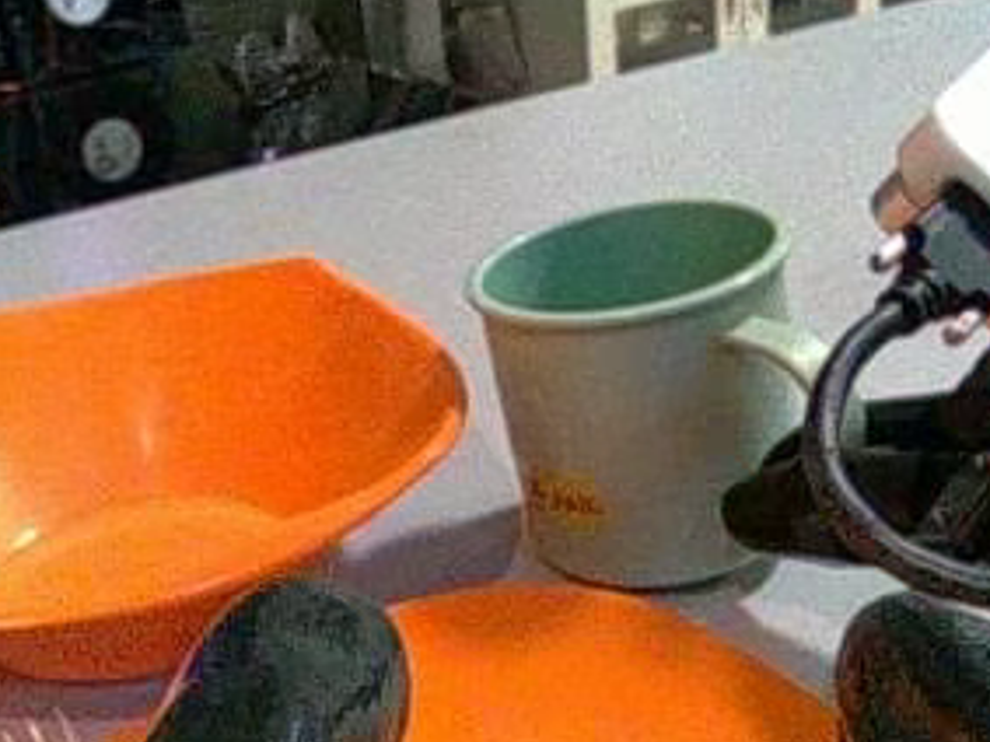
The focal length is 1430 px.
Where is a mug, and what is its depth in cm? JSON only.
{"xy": [648, 362], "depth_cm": 32.6}
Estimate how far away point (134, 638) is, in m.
0.313
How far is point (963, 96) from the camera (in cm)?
23.5
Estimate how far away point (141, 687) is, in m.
0.346
